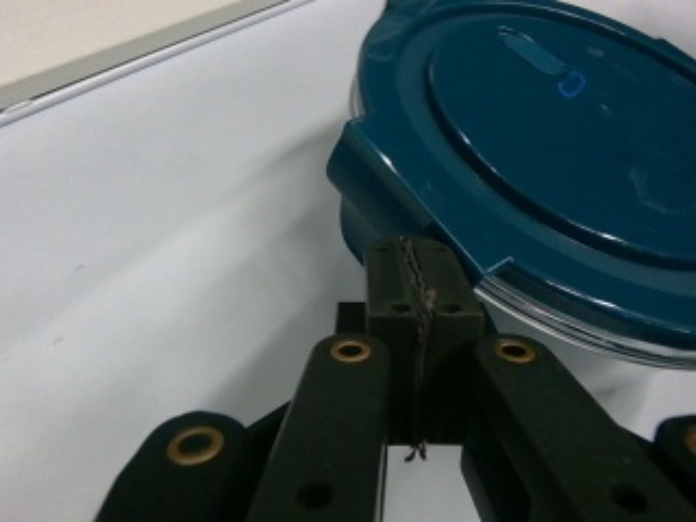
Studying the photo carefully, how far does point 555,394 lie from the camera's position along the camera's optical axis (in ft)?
0.20

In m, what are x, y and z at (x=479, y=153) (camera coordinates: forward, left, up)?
(0.114, -0.032, 0.026)

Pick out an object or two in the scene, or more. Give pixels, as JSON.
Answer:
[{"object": "container", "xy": [597, 164]}]

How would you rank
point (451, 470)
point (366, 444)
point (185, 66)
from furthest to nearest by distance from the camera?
1. point (185, 66)
2. point (451, 470)
3. point (366, 444)

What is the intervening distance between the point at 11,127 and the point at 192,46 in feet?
0.30

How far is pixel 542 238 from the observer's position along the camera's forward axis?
0.331 feet

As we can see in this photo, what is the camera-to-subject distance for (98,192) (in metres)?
0.17

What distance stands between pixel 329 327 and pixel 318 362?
3.46 inches

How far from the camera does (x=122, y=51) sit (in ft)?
0.68

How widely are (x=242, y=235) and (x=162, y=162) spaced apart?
4.8cm

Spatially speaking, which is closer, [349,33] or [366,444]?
[366,444]

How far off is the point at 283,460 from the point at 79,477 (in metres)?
0.10

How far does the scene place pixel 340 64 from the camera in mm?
251

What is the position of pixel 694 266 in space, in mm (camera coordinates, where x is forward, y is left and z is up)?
(101, -76, -1)

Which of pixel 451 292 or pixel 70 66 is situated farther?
pixel 70 66

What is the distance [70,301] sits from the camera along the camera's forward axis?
0.480 feet

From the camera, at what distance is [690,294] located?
96 mm

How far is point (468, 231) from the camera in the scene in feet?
0.32
